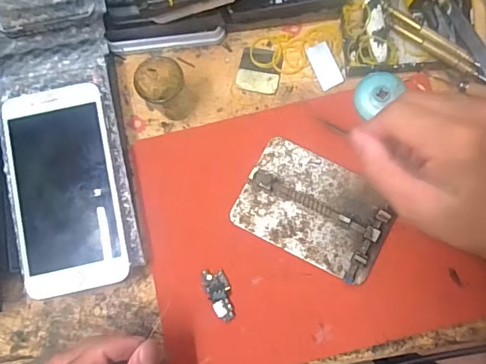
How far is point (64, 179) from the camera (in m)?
0.332
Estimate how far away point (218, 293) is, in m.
0.339
